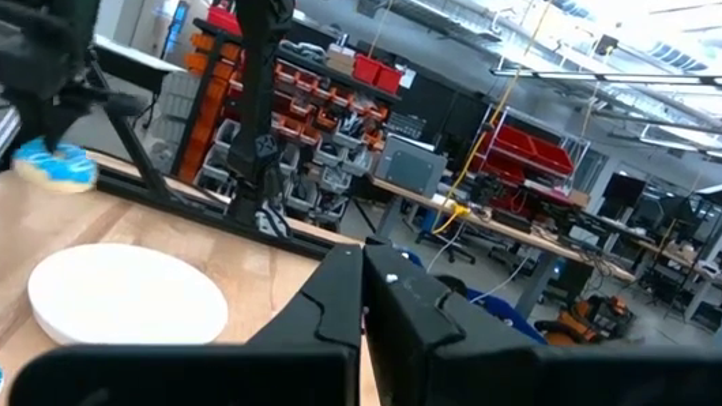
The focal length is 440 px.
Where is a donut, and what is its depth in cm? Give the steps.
Position in the image: (57, 165)
Endpoints: (50, 188), (59, 143)
Size in pixels = √((59 − 50)² + (188 − 143)²) = 46 px
Real size ≈ 5.0 cm
Distance from the camera = focal length × real size ÷ size in pixels = 440 × 5.0 ÷ 46 = 47.8 cm
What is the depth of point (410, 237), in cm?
372.6
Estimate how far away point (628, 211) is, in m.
4.14
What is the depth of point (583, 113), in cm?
474.7
